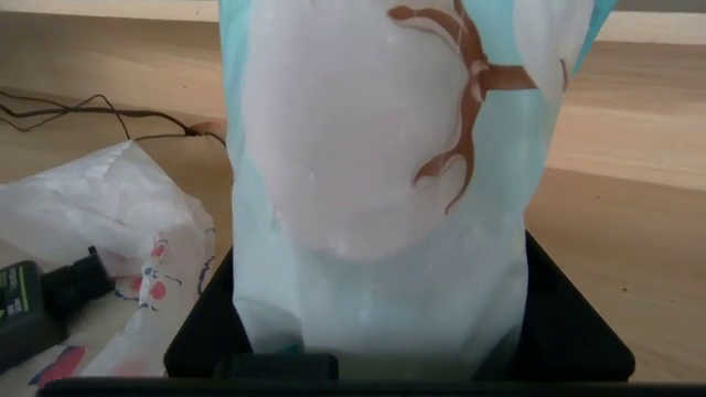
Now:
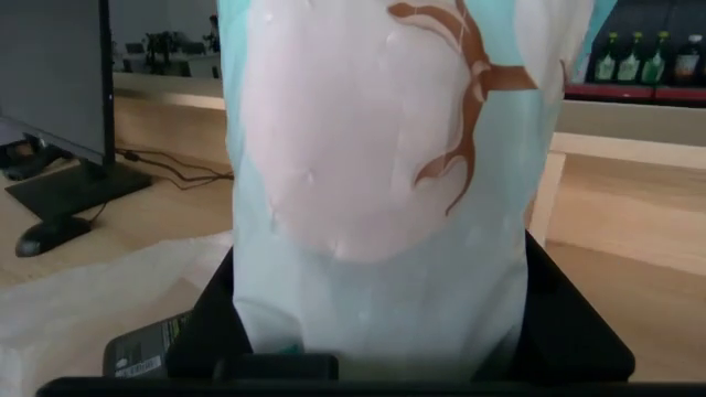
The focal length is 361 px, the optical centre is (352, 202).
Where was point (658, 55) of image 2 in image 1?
out of view
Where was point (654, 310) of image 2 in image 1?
[542, 212]
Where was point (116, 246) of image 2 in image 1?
out of view
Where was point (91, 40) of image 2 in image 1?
out of view
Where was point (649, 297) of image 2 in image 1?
[538, 199]
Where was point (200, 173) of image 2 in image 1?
[33, 108]
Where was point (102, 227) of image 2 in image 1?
out of view
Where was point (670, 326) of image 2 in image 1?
[555, 227]
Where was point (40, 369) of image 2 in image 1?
out of view
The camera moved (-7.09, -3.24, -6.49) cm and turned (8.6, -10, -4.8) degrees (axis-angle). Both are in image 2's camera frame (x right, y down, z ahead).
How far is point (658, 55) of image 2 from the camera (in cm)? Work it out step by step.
Same point in image 1: out of view, so can't triangulate
Depth by eye ≈ 130.2 cm
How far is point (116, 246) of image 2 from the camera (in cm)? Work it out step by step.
Same point in image 1: out of view, so can't triangulate
Depth by eye ≈ 46.4 cm
